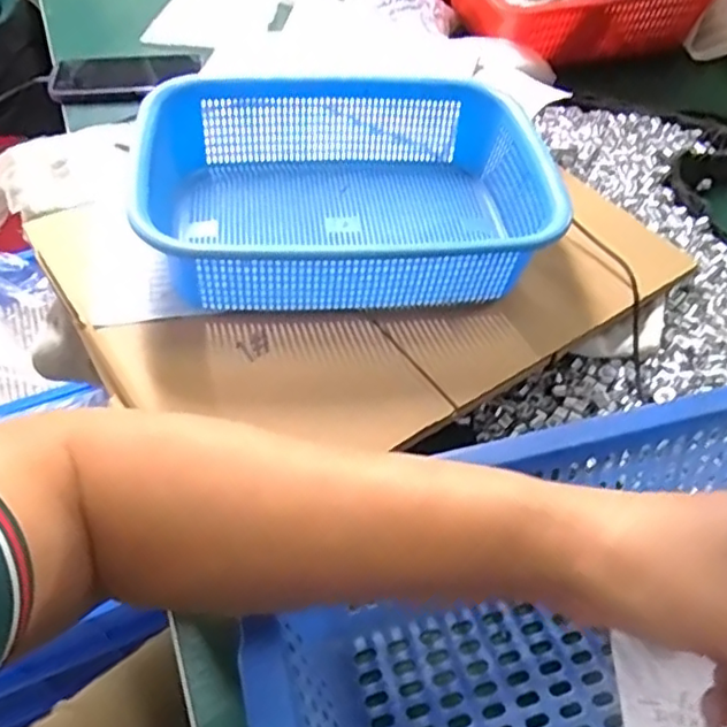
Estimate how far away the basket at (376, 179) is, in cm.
49.3
